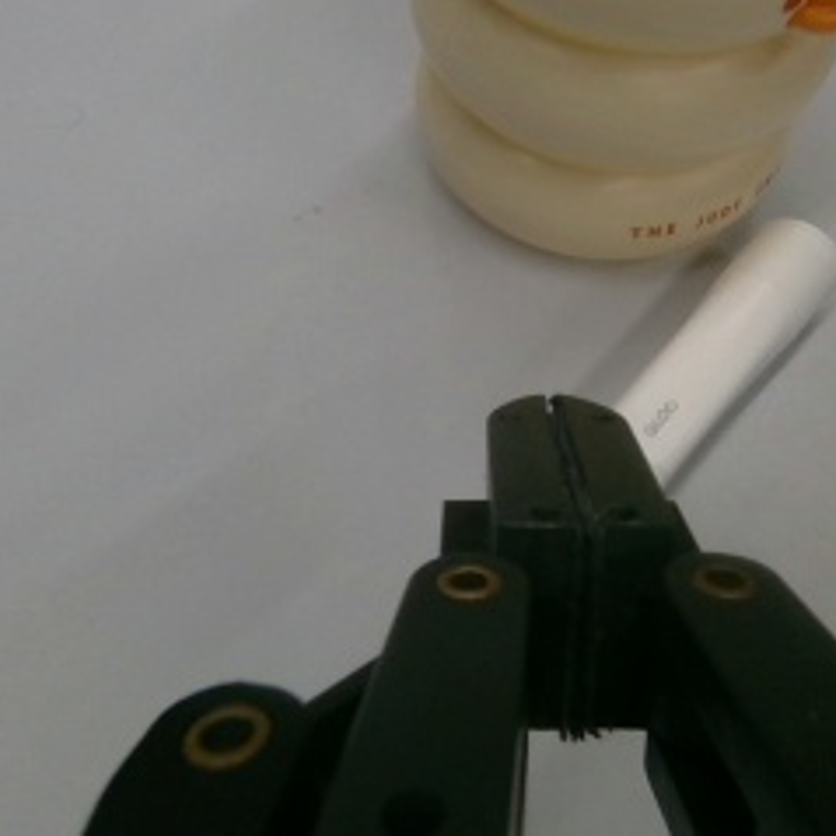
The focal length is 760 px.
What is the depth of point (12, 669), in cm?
15.9
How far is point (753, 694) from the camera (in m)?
0.060
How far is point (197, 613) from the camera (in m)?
0.165
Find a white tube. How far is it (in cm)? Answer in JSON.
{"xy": [764, 299], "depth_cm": 17.8}
